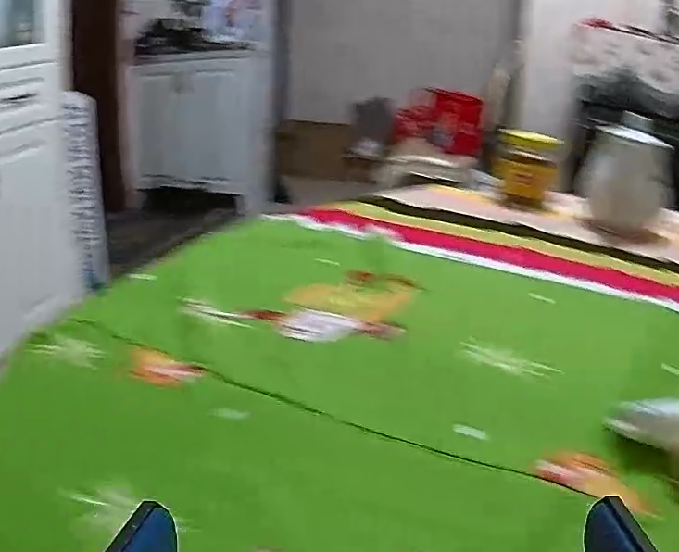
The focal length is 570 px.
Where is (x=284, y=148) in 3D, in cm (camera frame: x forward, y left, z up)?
(420.5, 41.3, 95.8)

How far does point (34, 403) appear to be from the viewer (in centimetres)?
34.4

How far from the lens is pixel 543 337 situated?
44.4 cm

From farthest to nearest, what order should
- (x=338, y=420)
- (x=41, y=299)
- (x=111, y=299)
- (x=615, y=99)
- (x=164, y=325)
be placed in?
(x=615, y=99)
(x=41, y=299)
(x=111, y=299)
(x=164, y=325)
(x=338, y=420)

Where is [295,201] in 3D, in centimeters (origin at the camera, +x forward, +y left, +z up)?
(365.8, 28.1, 48.2)

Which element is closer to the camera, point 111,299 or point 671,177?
point 111,299

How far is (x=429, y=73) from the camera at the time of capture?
380.2cm

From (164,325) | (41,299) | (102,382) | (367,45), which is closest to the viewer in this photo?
(102,382)

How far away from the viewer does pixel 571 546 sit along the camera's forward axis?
0.788 feet

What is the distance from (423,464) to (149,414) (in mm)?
172

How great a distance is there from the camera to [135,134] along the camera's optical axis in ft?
11.177

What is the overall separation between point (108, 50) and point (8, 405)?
3.325 metres

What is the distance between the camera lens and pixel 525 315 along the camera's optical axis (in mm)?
480

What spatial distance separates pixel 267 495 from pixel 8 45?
6.138 feet

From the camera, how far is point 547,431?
12.88 inches

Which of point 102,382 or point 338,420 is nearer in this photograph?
point 338,420

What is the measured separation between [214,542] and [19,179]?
184.1 cm

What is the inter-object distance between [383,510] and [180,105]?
3.355 m

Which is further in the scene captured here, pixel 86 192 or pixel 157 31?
pixel 157 31

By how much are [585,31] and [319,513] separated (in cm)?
243.6

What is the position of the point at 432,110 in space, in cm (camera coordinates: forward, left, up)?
(295.2, -47.9, 89.5)

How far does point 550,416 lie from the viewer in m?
0.343

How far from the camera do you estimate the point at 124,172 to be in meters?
3.398
